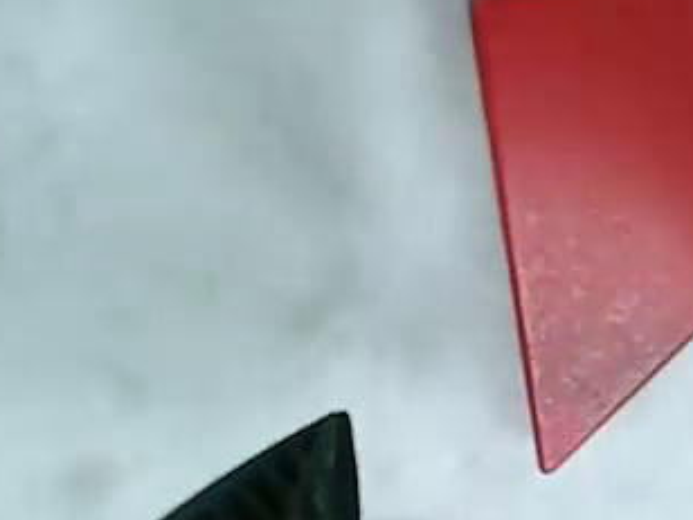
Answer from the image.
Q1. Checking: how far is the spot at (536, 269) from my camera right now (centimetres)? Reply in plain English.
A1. The camera is separated from the spot at (536, 269) by 14cm.

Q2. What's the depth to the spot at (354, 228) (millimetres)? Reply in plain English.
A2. From the viewpoint of this photo, the spot at (354, 228) is 138mm away.

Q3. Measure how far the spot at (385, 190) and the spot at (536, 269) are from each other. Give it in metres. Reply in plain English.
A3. The distance from the spot at (385, 190) to the spot at (536, 269) is 0.02m.

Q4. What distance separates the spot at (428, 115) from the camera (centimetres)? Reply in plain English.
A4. In camera coordinates, the spot at (428, 115) has a depth of 13cm.

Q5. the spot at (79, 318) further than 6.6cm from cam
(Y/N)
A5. Y

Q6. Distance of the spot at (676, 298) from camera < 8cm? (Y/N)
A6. N

